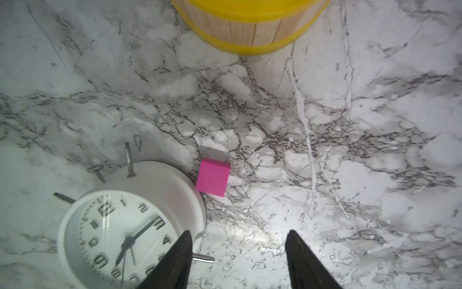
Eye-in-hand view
Q: To widen the gap between the white round clock and the loose pink cube at pixel (213, 178) by moving only the loose pink cube at pixel (213, 178), should it be shoved left or right in the image?
1: right
2: left
A: 1
Q: Hauling the white round clock over to the loose pink cube at pixel (213, 178), which side of the white round clock is the leading side, left or right?
1: left
2: right
A: 2
